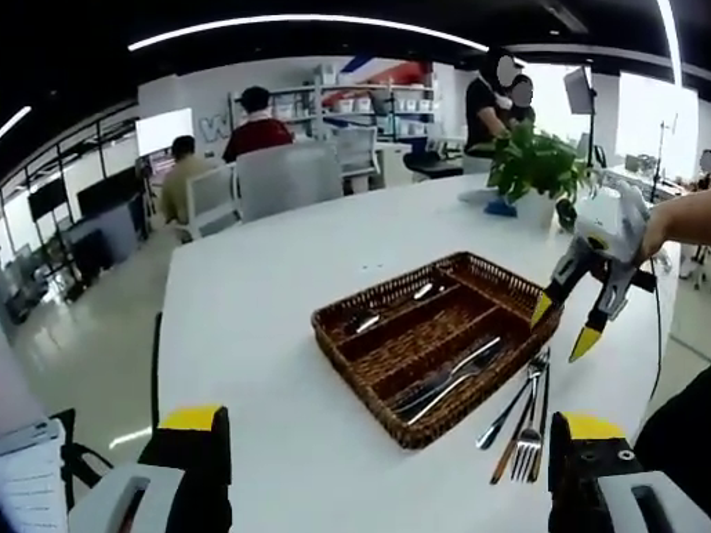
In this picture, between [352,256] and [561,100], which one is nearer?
[352,256]

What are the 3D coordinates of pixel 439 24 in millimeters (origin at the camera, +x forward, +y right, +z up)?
(3184, 1133, 3757)

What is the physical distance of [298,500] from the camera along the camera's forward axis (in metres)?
0.24

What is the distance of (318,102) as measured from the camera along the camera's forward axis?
13.530 feet

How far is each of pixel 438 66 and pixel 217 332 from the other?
608.9cm

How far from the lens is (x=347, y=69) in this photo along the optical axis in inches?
164.62

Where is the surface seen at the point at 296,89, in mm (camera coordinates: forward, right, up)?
(3954, -1027, 2800)

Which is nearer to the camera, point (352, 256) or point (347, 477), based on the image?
point (347, 477)

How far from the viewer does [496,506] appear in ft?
0.66

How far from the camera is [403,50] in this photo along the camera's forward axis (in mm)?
4174

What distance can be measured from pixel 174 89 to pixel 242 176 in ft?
13.68

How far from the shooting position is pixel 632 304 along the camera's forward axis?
0.41m

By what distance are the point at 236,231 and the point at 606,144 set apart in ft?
18.34

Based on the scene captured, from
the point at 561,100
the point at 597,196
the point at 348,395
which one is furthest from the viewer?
the point at 561,100

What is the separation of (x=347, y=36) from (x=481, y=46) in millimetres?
2299

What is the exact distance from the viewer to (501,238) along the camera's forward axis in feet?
2.40

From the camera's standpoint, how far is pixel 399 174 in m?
3.05

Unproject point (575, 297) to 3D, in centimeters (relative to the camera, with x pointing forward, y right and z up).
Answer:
(46.9, 44.5, -6.3)

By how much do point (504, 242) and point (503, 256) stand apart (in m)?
0.09

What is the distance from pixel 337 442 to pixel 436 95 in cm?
605.5

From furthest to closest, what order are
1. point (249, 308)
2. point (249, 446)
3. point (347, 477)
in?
point (249, 308)
point (249, 446)
point (347, 477)

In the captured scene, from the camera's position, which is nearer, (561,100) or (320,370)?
(320,370)

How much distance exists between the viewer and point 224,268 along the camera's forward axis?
732 millimetres
